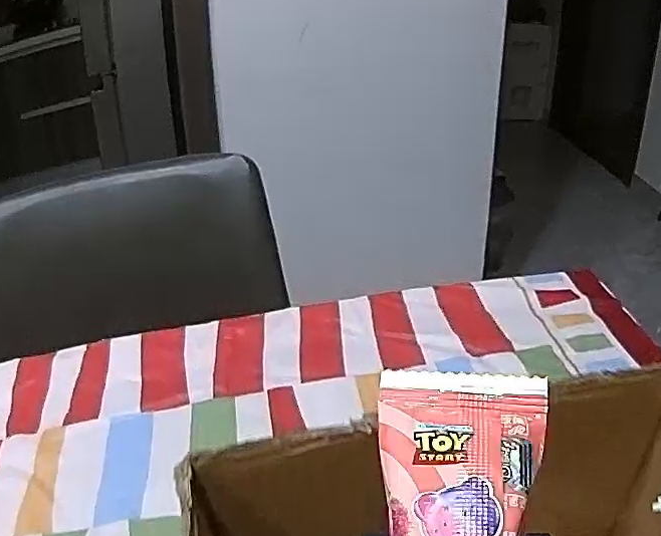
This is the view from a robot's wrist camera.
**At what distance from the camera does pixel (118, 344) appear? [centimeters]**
Roughly 55.4 centimeters

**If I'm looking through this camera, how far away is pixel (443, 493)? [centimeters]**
Roughly 11.6 centimeters

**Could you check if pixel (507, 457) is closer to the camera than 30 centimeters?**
Yes

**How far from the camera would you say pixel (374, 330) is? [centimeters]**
Roughly 54.7 centimeters

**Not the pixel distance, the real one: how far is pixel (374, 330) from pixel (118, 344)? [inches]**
Roughly 9.4 inches

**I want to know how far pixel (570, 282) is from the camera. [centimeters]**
Roughly 59.3 centimeters

